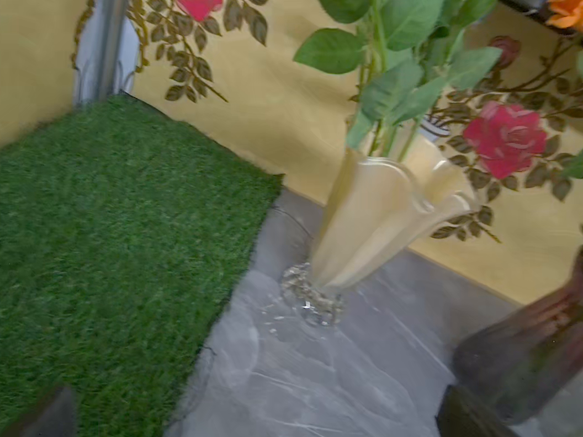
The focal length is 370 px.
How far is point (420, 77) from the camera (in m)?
0.254
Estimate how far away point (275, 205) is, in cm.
62.4
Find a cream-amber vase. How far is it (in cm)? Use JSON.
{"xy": [393, 199], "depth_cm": 34.0}
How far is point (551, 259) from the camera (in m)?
0.674
